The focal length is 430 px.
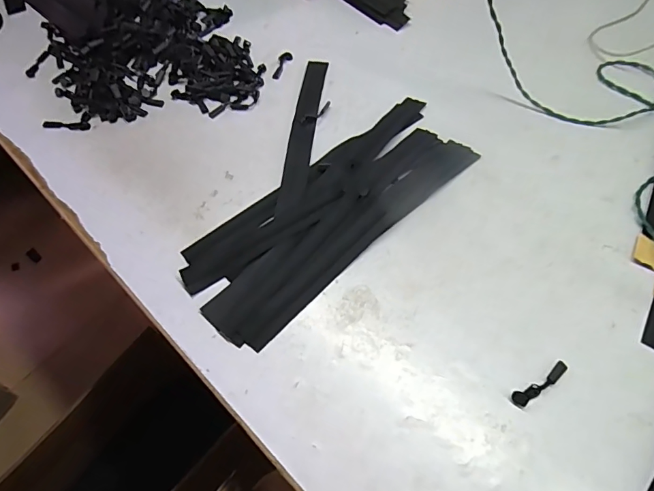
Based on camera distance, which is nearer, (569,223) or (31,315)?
(569,223)

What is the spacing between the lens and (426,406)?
1.230ft

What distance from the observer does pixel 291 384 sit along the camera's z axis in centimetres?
38.8

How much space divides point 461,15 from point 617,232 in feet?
1.382

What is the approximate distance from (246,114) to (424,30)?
31.5 centimetres

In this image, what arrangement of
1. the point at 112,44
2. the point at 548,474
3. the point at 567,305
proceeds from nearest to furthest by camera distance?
the point at 548,474 < the point at 567,305 < the point at 112,44

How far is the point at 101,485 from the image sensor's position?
88.4 cm

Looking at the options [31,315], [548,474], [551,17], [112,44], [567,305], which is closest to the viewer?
[548,474]

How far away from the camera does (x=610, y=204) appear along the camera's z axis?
0.483 metres

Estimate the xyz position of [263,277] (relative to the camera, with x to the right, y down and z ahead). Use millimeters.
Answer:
(-66, 33, 443)

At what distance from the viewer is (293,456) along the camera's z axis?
0.357m

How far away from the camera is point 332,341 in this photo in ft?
1.343

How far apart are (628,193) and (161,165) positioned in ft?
1.816

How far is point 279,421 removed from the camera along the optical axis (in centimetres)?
37.2

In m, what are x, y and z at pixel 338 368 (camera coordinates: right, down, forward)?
(0.011, 0.113, 0.395)

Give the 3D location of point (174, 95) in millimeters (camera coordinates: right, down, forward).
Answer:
(-212, -207, 592)

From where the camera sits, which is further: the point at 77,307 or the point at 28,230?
the point at 28,230

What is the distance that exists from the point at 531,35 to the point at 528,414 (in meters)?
0.567

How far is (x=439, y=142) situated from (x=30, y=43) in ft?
2.039

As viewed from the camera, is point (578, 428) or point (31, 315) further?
point (31, 315)

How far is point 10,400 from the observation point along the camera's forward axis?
1111mm

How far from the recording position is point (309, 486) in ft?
1.135

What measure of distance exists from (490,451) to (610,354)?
14.8cm
